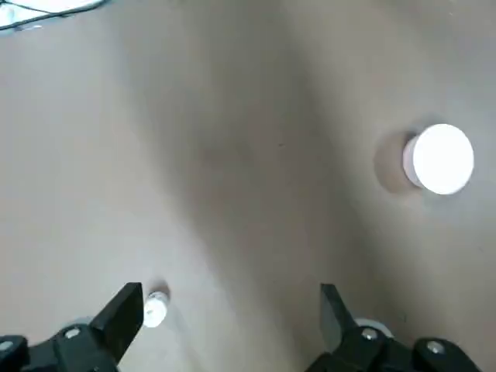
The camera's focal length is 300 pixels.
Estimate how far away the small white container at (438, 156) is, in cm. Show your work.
Real size ≈ 11.9 cm
Opposite edges: (407, 144), (472, 171)
Size in pixels = √((472 − 407)² + (171 − 144)²) = 70 px
Distance = focal length × real size / size in pixels = 300 × 11.9 / 70 = 51.0 cm
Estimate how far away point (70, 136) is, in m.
0.449
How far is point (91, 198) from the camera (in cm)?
45.6
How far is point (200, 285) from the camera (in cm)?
49.0
